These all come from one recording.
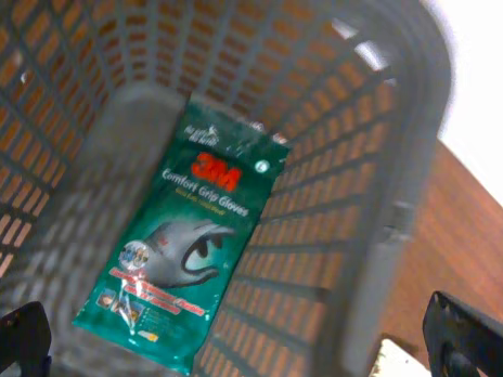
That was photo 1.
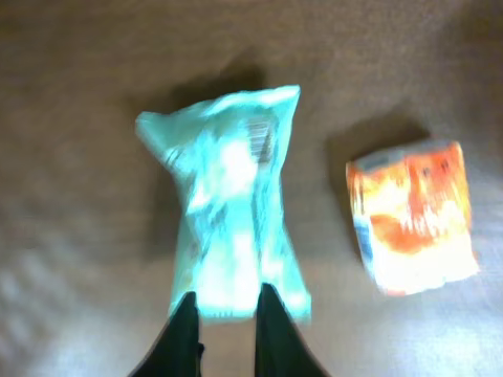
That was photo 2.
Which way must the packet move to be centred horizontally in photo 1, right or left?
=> right
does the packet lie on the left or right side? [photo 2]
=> right
